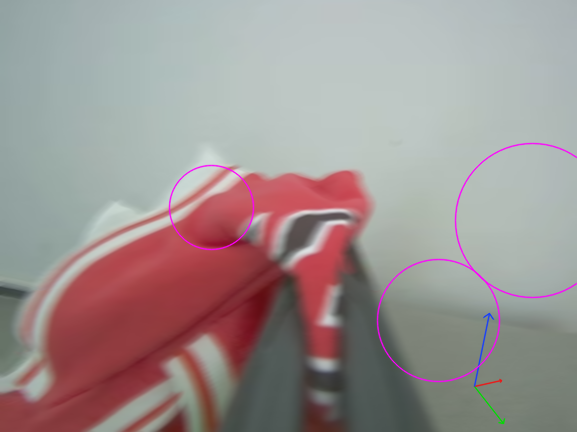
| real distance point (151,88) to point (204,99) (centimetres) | 7.5 |
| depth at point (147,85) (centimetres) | 46.5 |
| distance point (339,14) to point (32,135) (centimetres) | 49.6 |
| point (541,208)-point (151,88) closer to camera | point (151,88) |
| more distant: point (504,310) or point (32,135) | point (504,310) |
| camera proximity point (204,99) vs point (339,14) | point (339,14) |
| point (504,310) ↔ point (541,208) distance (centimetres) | 29.2 |
